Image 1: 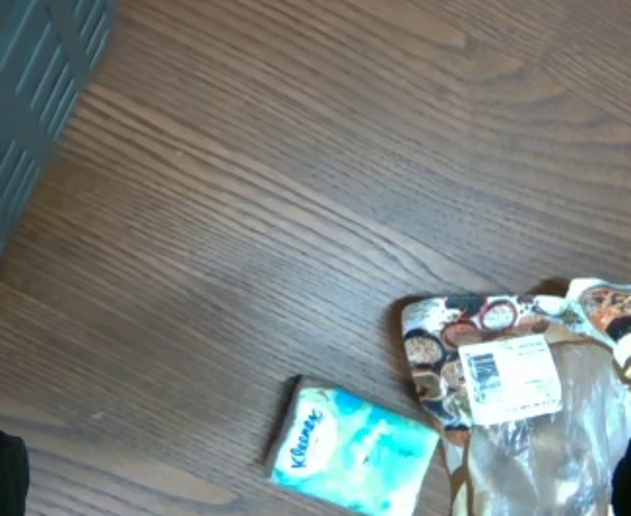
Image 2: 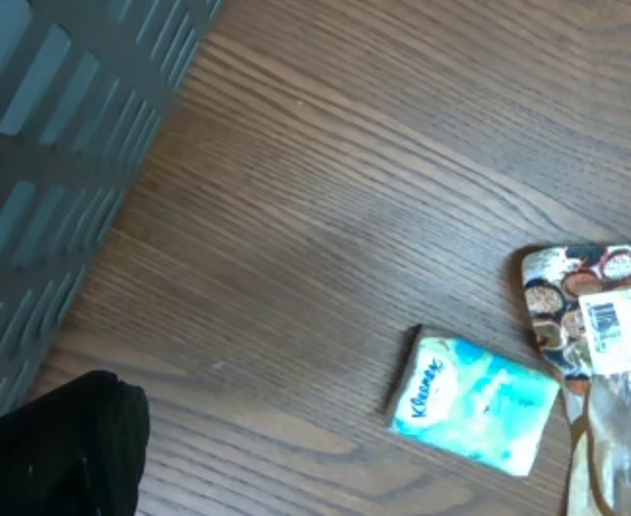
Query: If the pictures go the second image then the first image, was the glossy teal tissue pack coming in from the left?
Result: No.
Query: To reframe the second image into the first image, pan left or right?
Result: Right.
